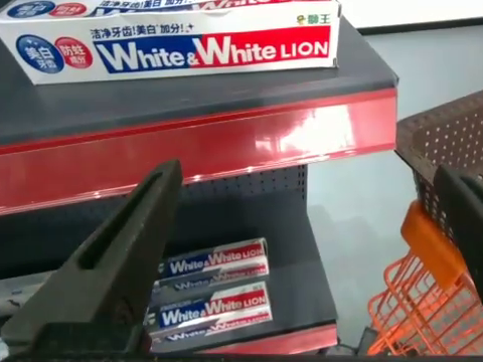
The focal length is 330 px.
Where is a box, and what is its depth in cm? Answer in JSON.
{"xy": [84, 40], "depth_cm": 21.1}
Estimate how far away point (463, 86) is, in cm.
176.7
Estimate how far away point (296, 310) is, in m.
0.53
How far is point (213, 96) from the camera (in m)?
0.22
